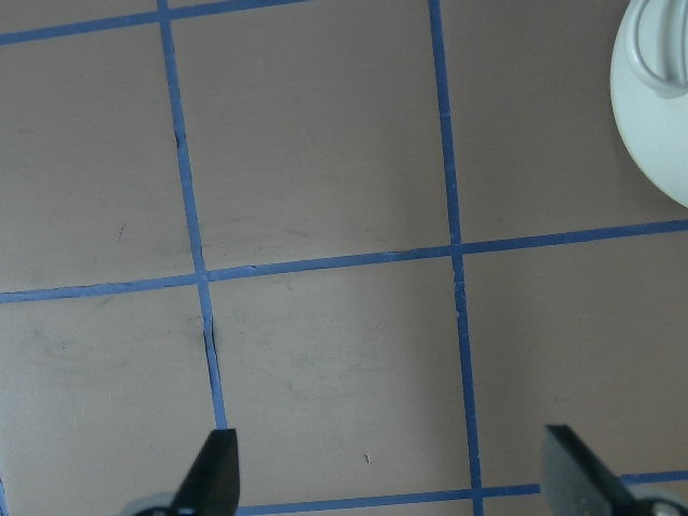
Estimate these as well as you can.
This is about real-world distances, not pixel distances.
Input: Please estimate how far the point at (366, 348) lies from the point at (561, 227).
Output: 8.3 inches
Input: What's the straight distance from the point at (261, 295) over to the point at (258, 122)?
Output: 6.3 inches
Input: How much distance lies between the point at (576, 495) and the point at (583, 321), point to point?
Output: 14.6 inches
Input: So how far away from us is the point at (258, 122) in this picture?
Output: 17.7 inches
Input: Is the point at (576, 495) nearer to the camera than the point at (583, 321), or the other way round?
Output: the point at (576, 495)
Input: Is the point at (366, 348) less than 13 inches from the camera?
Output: no
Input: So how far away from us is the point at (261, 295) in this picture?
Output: 18.4 inches
